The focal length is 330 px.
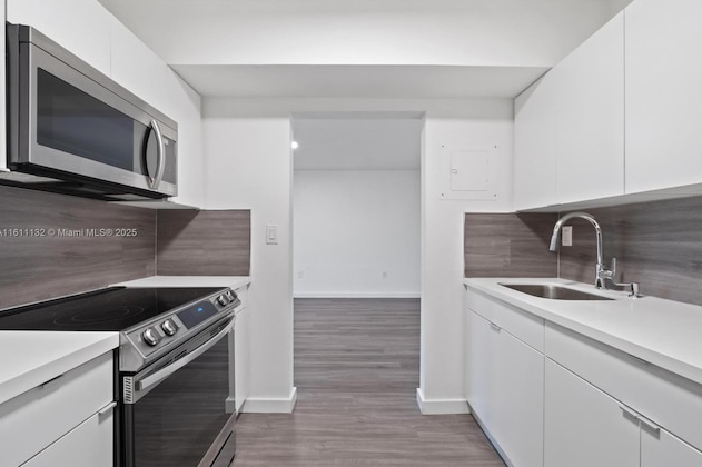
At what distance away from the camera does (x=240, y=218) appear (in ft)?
7.49

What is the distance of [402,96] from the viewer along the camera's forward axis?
2239mm

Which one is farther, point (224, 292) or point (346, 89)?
point (346, 89)

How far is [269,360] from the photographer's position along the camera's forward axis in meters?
2.26

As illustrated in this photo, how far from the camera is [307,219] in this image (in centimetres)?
638

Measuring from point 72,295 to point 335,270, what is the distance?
195 inches

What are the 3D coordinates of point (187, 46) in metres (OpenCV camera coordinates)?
(-0.90, -1.03, 1.84)

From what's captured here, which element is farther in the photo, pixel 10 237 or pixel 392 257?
pixel 392 257

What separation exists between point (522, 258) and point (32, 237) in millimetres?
2666

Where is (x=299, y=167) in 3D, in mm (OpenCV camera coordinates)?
(-959, -1240, 6245)

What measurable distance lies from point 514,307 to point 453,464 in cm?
90

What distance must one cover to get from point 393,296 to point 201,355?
521 centimetres

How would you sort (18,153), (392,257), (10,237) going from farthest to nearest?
1. (392,257)
2. (10,237)
3. (18,153)

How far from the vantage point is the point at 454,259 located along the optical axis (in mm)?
2310

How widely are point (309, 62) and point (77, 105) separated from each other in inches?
43.9

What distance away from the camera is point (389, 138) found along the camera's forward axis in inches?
178

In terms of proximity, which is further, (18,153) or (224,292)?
(224,292)

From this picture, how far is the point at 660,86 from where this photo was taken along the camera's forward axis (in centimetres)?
116

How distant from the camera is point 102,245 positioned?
1758 mm

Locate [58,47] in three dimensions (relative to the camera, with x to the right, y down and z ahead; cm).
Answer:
(-91, -58, 104)

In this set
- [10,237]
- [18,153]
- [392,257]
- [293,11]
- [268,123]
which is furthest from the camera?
[392,257]

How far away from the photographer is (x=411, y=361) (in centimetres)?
311

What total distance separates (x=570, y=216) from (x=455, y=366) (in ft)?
3.99
